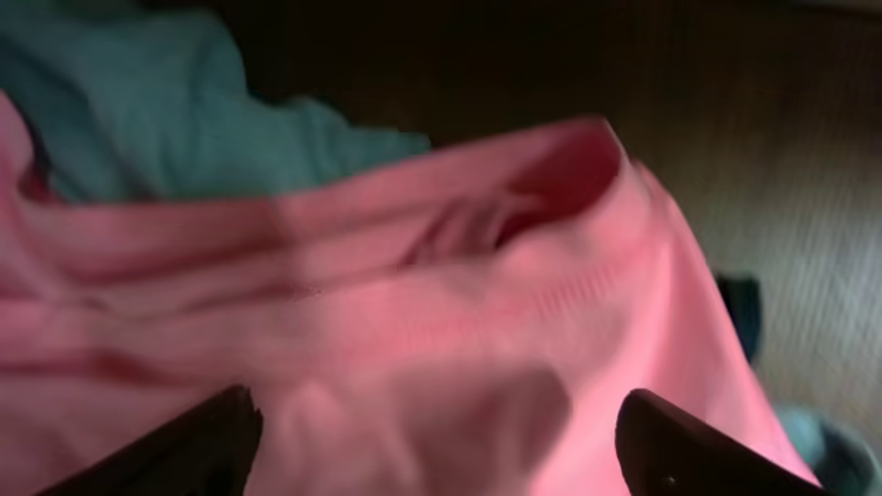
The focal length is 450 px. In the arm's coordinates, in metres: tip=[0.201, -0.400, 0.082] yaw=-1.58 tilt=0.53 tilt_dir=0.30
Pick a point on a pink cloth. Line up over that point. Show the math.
Pink cloth: pixel (443, 303)
Where the gripper would land: (460, 373)
Offset right in the picture ≈ -0.004 m
Offset up in the picture ≈ 0.021 m
Picture right, in the arm's axes = (cos(yaw), sin(yaw)) = (cos(-1.58), sin(-1.58)) = (-0.009, -1.000)
Picture up, in the arm's axes = (-sin(yaw), cos(yaw)) = (1.000, -0.009)
Move = offset right × picture right + offset up × picture up = -0.004 × (-0.009, -1.000) + 0.021 × (1.000, -0.009) = (0.021, 0.004) m
Target = tip + move = (0.201, -0.400) + (0.021, 0.004) = (0.222, -0.396) m
Length of the move = √(0.021² + 0.004²) = 0.021 m
Lined up already (within 0.02 m)? 0.021 ≥ 0.02, so no
